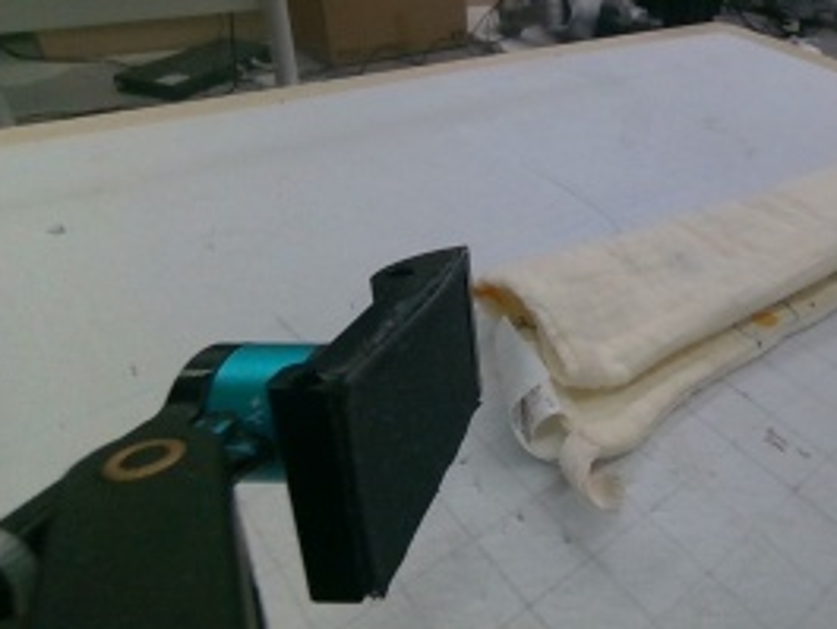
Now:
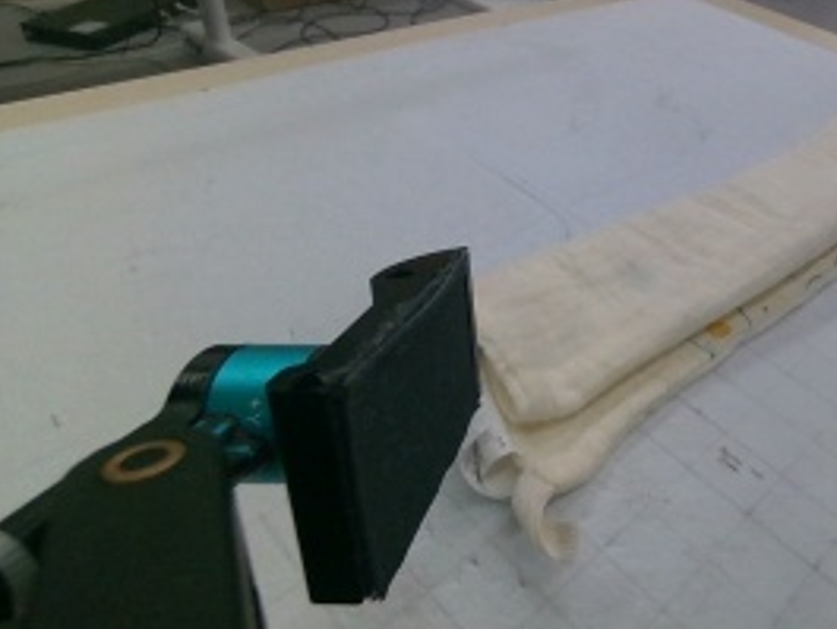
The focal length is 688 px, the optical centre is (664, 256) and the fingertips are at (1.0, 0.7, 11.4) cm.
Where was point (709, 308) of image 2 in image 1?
[756, 295]
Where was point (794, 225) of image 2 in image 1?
out of view
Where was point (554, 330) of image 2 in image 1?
[603, 307]
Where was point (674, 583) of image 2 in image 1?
[720, 549]
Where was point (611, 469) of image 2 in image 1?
[656, 442]
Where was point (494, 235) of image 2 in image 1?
[546, 230]
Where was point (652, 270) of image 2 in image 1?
[699, 261]
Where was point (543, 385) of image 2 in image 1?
[592, 354]
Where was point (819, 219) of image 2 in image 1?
out of view
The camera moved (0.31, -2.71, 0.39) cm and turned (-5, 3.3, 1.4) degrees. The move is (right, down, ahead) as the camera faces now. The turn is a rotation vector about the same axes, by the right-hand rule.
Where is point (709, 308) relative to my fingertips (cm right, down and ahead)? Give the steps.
Same point in image 1: (756, 295)
Lens distortion: small
Without the rotation = (756, 295) rotated by (5, -3.3, -1.4) degrees = (716, 233)
Parallax in y = 233 - 308 = -75 px
Pixels from centre = 233 - 256 = -23 px
Depth = (focal length · move down - pixels from centre · move ahead) / parallax = (688 · (-2.71) - (-23) · 0.39) / (-75) = (-1864.48 - (-8.97)) / (-75) = -1855.51 / (-75) = 24.7 cm
Right of the camera = (x - centre x) · depth / focal length = (709 - 664) · 24.7 / 688 = 1.6 cm
Down from the camera = (y - centre y) · depth / focal length = (308 - 256) · 24.7 / 688 = 1.9 cm
From the fingertips = (right, down, depth) - fingertips = (1.6, 1.9, 24.7) - (1.0, 0.7, 11.4) = (0.6, 1.2, 13.3) cm
Would closing now pinch that exact spot? no
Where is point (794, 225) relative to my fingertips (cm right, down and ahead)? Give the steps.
Same point in image 1: out of view, so can't triangulate
Estimated depth ≈ 28.9 cm
Right of the camera = (x - centre x) · depth / focal length = (794 - 664) · 28.9 / 688 = 5.5 cm
Down from the camera = (y - centre y) · depth / focal length = (225 - 256) · 28.9 / 688 = -1.3 cm
From the fingertips = (right, down, depth) - fingertips = (5.5, -1.3, 28.9) - (1.0, 0.7, 11.4) = (4.5, -2.0, 17.5) cm
Would closing now pinch that exact spot? no
